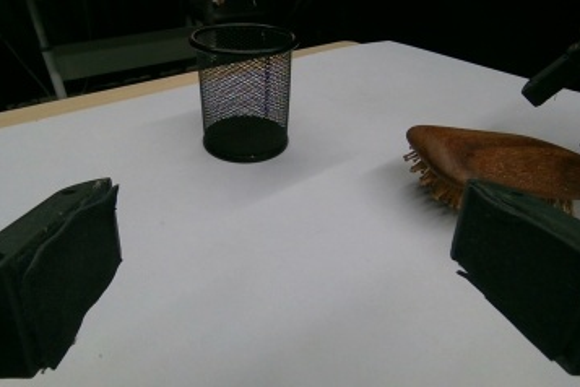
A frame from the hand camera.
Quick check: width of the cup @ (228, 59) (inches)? around 3.0 inches
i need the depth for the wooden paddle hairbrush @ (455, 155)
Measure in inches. around 9.5 inches
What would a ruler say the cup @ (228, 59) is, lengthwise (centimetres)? around 12.6 centimetres
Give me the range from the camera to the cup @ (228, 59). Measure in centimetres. around 25.9 centimetres
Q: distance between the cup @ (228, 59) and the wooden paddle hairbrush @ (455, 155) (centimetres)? around 17.5 centimetres
